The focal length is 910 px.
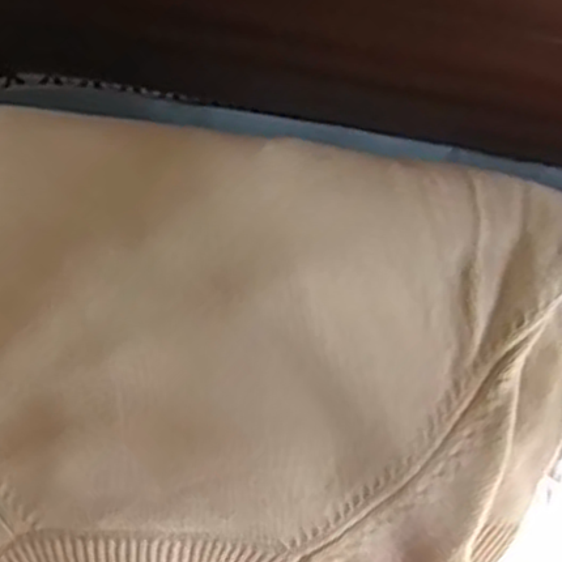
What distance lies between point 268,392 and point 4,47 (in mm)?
467

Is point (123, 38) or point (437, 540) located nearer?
point (437, 540)

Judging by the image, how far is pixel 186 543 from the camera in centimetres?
60.2

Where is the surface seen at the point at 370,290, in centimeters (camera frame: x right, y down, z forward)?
(5.6, 0.6, 61.0)

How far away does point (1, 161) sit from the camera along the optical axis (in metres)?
0.594

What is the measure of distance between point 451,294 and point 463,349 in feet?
0.121

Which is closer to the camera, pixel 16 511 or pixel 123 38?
pixel 16 511

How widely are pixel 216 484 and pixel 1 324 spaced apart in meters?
0.176

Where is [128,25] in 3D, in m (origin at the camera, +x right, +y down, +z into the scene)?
(-0.135, -0.227, 0.795)

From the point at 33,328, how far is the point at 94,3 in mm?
323

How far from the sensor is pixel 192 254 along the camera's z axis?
0.586m

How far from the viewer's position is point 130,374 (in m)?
0.584

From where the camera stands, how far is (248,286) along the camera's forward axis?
58.6 cm

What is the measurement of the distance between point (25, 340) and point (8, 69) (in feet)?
1.321

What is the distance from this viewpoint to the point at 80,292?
1.929 feet

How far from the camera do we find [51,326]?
1.925 feet

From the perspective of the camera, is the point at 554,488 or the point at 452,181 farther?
the point at 554,488

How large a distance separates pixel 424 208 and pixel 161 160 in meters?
0.175

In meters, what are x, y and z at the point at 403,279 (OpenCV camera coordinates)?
(0.077, -0.001, 0.619)

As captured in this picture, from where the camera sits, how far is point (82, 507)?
58.3 cm

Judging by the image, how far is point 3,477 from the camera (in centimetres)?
58.2
